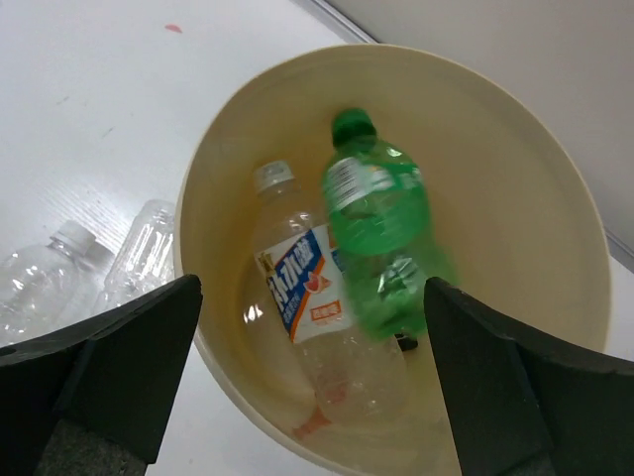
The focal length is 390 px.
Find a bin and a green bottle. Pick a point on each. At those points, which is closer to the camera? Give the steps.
Bin: pixel (516, 218), depth: about 27.4 cm
Green bottle: pixel (379, 213), depth: about 23.3 cm
Comparison: 23.3 < 27.4
Closer to the camera: green bottle
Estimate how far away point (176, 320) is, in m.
0.126
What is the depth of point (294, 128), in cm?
26.6
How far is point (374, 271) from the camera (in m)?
0.236
